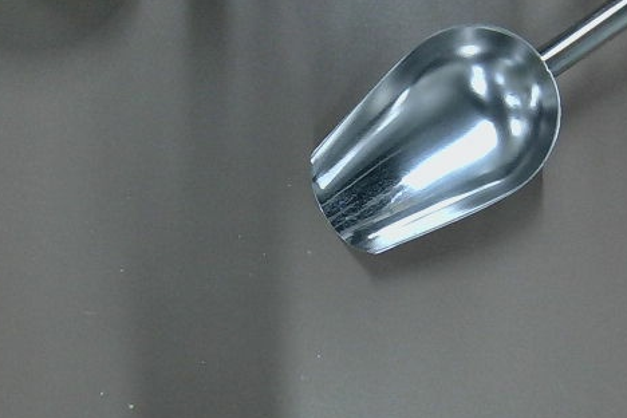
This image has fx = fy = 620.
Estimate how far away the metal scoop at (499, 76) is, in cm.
34.4
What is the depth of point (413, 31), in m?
0.38
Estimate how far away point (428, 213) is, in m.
0.35
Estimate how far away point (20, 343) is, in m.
0.38
